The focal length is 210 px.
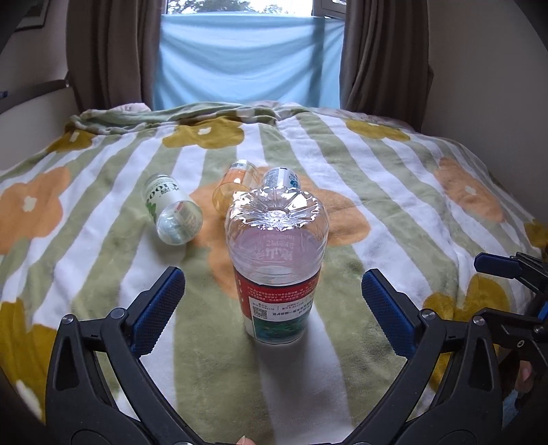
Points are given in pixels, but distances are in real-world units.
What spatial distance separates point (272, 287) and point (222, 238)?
0.168 metres

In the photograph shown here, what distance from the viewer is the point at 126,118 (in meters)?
0.585

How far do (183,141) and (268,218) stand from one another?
1.730 ft

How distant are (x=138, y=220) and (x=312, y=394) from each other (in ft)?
1.003

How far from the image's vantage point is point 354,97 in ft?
2.931

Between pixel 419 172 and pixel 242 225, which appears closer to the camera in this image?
pixel 242 225

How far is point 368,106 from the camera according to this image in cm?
93.1

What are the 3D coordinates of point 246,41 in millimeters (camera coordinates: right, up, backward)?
(-140, 894, -829)

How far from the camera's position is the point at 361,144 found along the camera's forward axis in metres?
0.509

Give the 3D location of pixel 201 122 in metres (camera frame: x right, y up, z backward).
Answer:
(-0.239, 0.303, -0.628)

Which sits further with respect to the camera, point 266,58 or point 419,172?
point 266,58

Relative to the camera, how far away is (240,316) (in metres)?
0.177

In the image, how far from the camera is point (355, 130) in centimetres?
57.1

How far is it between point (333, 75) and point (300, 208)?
1164 millimetres

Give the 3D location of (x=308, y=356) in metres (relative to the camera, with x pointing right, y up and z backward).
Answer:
(0.029, -0.120, -0.148)

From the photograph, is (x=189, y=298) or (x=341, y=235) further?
(x=341, y=235)

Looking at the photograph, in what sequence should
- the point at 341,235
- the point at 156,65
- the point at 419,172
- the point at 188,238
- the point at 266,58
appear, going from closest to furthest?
the point at 188,238, the point at 341,235, the point at 419,172, the point at 156,65, the point at 266,58

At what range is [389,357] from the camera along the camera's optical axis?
0.143 meters

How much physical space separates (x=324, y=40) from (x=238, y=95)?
596 mm

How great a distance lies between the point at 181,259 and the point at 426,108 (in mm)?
1303

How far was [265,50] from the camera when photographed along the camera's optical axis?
0.876m

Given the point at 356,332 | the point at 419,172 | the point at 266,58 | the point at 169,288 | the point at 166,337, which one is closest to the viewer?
the point at 169,288

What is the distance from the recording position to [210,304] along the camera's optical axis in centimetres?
18.4
